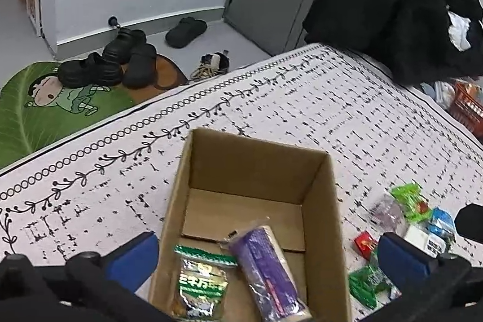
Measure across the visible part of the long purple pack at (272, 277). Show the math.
True size ≈ 4.0 cm
Opposite edges: (251, 288), (289, 269)
Size in the image = √((289 - 251)² + (288 - 269)²) = 42 px
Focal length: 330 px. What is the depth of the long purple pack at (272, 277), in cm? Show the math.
Depth = focal length · true size / size in the image = 330 · 4.0 / 42 = 31.4 cm
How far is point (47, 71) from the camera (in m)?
1.07
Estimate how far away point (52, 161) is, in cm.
35.3
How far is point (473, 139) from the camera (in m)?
0.65
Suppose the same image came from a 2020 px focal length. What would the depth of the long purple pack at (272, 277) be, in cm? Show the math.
Depth = focal length · true size / size in the image = 2020 · 4.0 / 42 = 192.4 cm
